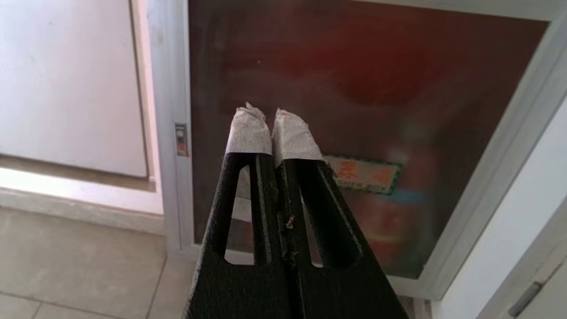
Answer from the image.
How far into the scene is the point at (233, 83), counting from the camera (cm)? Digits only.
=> 81.3
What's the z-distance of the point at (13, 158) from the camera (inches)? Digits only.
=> 51.4
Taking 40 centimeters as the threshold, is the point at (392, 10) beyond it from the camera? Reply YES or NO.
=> YES
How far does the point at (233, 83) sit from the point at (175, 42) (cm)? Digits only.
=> 12.3
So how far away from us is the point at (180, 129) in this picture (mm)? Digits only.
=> 897
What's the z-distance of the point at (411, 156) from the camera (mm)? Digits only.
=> 875
